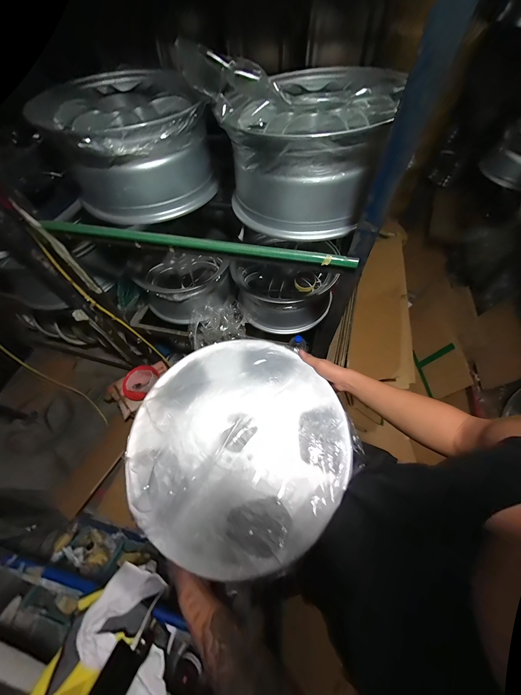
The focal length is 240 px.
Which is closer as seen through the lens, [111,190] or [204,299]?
[111,190]

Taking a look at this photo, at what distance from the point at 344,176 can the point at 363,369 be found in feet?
4.21

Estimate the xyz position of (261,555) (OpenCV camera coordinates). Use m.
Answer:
(0.002, 0.376, 0.431)

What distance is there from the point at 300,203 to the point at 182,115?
0.36 metres

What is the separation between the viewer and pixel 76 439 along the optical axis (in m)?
1.65

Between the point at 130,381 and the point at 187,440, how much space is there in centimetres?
107.3

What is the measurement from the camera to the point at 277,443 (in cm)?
54.0

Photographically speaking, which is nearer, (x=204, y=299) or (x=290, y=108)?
(x=290, y=108)

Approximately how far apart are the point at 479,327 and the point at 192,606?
1931mm

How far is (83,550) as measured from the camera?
1.14 metres

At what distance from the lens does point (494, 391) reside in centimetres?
147.2

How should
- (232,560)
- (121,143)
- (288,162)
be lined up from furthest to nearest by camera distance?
(121,143) > (288,162) > (232,560)

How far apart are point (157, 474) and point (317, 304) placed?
2.517 ft

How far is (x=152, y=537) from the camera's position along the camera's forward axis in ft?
1.42

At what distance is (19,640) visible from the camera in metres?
1.03

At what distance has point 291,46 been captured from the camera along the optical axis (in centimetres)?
71.4

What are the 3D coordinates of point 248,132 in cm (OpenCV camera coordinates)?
(-2.4, -44.3, 49.3)

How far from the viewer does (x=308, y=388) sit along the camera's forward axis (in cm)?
58.7

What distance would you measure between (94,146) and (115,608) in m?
1.14

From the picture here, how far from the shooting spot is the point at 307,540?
42.4cm

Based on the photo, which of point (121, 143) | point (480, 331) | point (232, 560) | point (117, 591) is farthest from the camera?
point (480, 331)

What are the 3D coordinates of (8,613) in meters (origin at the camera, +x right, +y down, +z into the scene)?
(-1.158, 1.223, 1.099)

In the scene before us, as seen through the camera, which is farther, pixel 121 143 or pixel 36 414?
pixel 36 414
